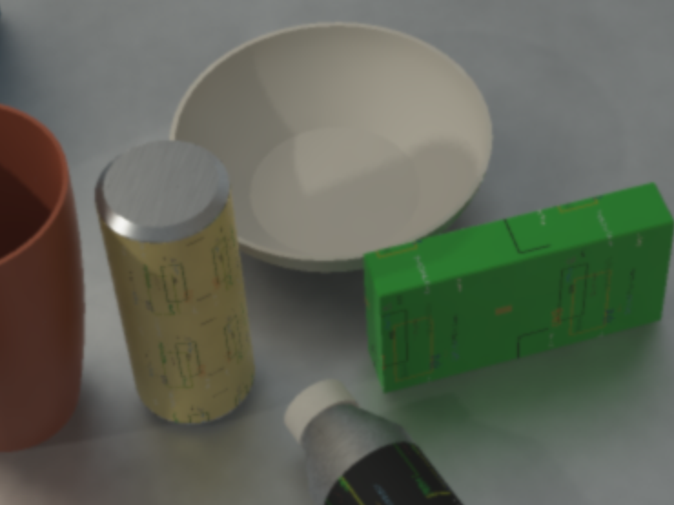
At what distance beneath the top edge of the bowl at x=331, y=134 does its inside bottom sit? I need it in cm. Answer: 4
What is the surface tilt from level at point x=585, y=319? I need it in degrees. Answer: 90
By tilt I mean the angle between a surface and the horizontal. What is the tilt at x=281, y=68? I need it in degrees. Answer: 54
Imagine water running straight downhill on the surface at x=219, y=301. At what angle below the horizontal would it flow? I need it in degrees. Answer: 90
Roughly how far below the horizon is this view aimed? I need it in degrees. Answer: 51
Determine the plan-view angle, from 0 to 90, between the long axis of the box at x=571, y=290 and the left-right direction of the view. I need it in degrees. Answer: 16
